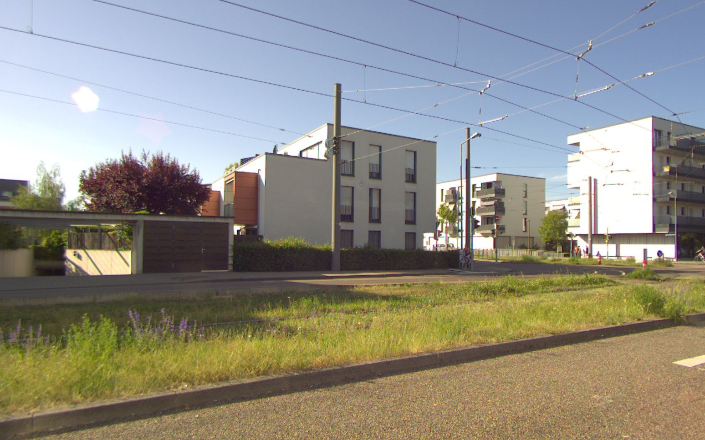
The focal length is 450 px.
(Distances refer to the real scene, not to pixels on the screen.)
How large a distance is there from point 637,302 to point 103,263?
88.4ft

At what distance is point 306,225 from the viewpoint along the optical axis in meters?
28.2

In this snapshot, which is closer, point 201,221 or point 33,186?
point 201,221

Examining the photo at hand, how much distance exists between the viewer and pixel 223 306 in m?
9.75

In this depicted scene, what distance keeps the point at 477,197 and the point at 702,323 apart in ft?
238

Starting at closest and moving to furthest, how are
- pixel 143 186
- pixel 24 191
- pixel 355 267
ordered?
pixel 355 267, pixel 143 186, pixel 24 191

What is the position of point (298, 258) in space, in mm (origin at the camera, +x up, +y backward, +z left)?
(-1980, -23627, 2877)

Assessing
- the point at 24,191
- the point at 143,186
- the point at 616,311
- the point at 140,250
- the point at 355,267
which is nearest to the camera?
the point at 616,311

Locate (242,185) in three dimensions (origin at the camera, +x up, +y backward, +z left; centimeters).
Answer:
(204, -2737, 674)

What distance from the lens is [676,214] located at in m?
56.6

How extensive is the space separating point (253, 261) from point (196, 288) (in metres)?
10.1

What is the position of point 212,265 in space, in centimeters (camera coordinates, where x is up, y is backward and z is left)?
(-212, -2144, 678)

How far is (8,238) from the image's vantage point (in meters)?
27.1

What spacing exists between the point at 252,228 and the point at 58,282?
1463 cm

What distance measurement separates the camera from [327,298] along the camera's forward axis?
1110 centimetres

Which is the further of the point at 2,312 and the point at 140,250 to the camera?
the point at 140,250

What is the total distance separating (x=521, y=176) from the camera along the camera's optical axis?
79.0m

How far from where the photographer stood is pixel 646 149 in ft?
177

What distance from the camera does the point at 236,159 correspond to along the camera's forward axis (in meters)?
33.9

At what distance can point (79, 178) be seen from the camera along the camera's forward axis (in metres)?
31.1

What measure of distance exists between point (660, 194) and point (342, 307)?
55.9 metres

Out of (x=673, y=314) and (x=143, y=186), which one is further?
(x=143, y=186)

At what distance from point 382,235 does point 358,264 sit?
6.10m
